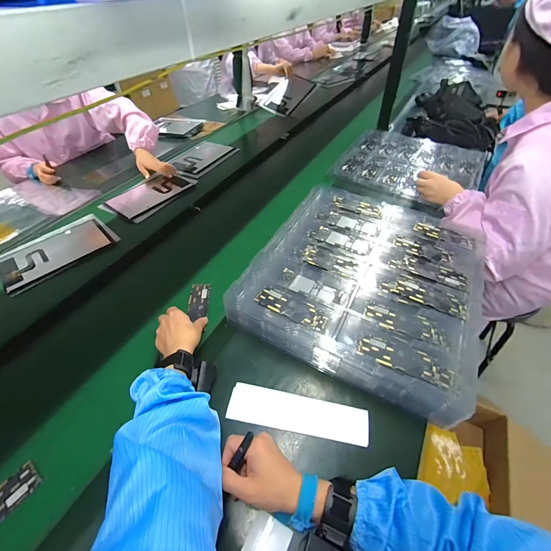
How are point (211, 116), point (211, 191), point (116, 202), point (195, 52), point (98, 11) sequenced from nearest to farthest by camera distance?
point (98, 11) < point (195, 52) < point (211, 191) < point (116, 202) < point (211, 116)

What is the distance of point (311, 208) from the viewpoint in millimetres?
695

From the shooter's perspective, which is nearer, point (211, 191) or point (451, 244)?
point (451, 244)

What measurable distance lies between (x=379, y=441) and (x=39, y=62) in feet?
1.85

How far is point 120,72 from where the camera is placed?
24.4cm

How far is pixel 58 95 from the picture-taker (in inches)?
8.51

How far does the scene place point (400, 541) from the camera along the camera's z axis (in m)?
0.30

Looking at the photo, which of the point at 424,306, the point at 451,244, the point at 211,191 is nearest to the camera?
the point at 424,306

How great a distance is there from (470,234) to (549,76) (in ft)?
1.12

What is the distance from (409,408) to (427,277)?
0.818 feet

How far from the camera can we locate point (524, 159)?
575mm

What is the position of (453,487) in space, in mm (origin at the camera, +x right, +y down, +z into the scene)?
(585, 700, 926)

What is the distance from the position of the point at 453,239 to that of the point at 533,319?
1310mm

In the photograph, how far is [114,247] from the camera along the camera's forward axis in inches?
29.32

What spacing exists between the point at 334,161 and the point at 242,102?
0.74 metres

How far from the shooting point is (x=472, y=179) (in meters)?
0.91

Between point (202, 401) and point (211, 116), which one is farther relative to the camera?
point (211, 116)

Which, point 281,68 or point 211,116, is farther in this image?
point 211,116

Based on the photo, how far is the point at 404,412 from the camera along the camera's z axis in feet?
1.47

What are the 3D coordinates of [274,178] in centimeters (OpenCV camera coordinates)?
(-0.2, -35.5, 102.8)

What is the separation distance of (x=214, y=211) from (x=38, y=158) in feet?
2.71

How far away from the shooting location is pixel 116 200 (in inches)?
49.69

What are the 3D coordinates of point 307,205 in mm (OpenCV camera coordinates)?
(79, -175, 702)
